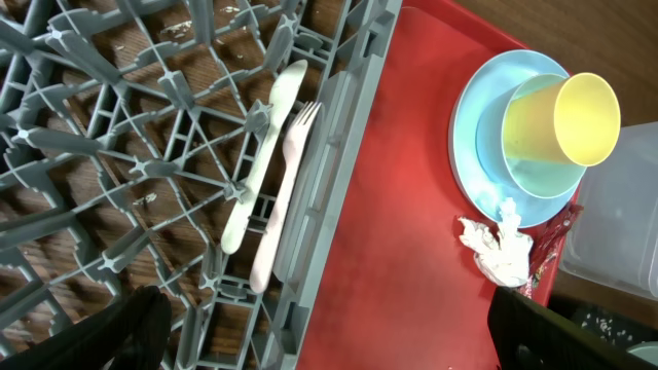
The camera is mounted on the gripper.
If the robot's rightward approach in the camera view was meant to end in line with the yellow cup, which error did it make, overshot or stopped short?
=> stopped short
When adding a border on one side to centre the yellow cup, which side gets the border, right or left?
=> right
